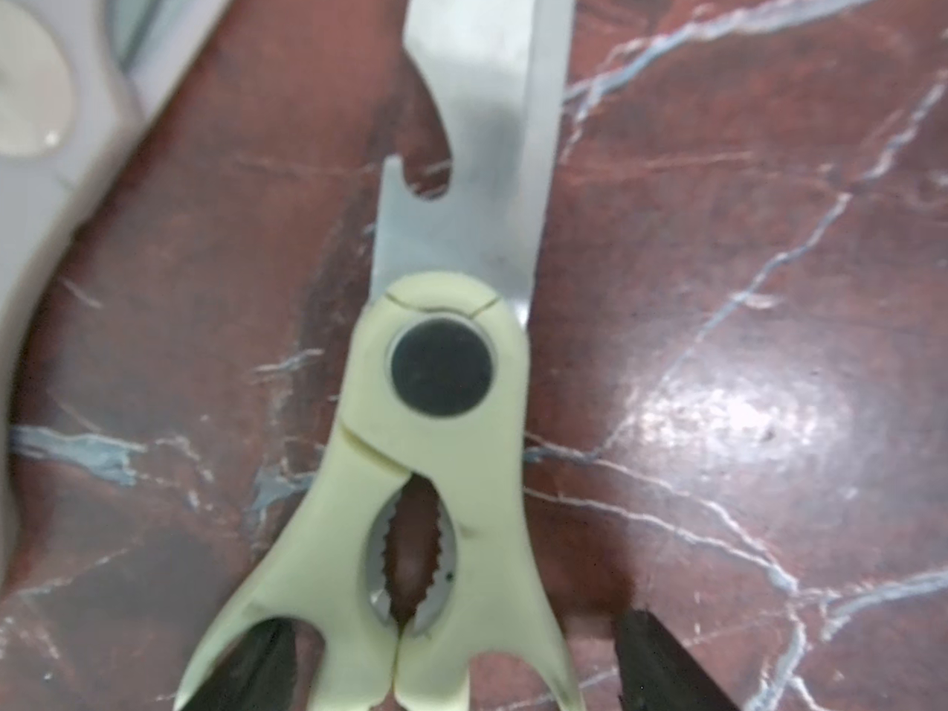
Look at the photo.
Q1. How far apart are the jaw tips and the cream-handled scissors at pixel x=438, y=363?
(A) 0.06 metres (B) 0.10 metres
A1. A

